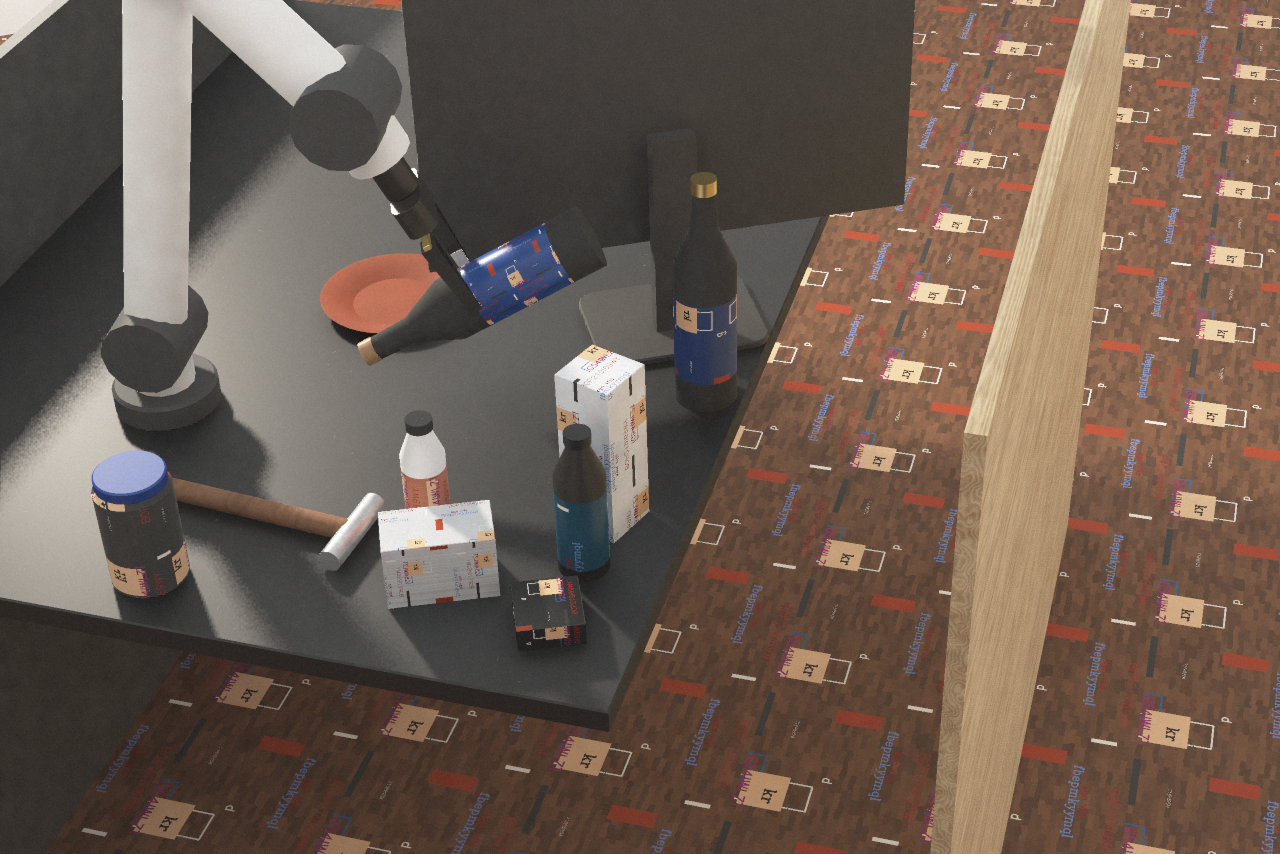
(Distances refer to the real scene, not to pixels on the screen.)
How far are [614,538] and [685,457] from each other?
0.175 metres

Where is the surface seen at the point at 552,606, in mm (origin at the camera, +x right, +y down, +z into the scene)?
(-92, 189, 2203)

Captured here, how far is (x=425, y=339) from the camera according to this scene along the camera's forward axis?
7.929 ft

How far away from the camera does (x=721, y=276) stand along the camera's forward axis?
95.21 inches

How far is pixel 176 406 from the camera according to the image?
2.508 m

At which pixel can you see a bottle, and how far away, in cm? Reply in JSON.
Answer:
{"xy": [423, 463], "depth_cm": 227.1}

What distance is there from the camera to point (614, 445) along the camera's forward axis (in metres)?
2.257

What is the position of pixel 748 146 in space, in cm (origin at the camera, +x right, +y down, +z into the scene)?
(13.2, -34.3, 255.3)

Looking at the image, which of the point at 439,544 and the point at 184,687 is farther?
the point at 184,687

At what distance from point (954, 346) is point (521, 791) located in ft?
4.709

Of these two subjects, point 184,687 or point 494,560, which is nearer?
point 494,560

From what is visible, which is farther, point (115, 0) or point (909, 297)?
point (909, 297)

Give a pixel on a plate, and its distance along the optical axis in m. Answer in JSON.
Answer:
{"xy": [376, 291], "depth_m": 2.757}

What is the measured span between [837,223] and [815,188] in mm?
1961

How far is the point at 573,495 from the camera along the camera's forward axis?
2208 mm

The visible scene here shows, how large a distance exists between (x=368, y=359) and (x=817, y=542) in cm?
143.3

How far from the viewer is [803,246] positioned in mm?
2826

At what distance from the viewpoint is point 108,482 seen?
2.206 meters

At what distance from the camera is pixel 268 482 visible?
243.7 cm
